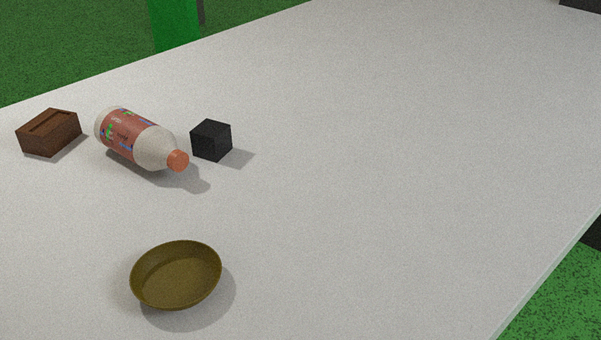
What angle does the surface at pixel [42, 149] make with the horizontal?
90°
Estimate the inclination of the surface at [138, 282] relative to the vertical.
34°
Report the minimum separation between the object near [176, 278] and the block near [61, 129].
296 mm
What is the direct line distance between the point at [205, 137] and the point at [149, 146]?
82 mm
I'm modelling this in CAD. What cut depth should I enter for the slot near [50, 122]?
4 mm
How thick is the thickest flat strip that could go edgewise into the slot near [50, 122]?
27 mm
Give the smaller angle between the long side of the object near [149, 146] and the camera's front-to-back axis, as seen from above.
51°
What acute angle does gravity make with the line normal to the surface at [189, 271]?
0°
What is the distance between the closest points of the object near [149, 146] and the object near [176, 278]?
133 mm
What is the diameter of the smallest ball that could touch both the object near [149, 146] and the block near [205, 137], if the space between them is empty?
20 mm
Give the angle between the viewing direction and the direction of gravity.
54°
